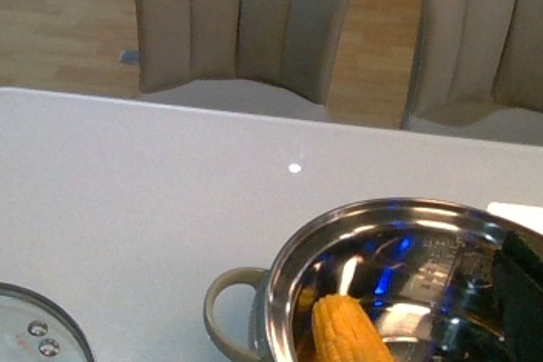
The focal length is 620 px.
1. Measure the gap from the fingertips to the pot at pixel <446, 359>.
42.6 centimeters.
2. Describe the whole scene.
A white table holds a shiny metal pot with a beige handle and an ear of corn inside, while part of a round, clear object with a dark rim shows at the lower left. Two beige chairs stand on a wood-look floor on the far side of the table. A dark object, perhaps part of the gripper, covers part of the pot at the right edge.
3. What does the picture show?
A shiny metal pot with an orange-yellow ear of corn inside sits on a white table, with chairs behind it.
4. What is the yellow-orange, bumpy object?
An ear of corn
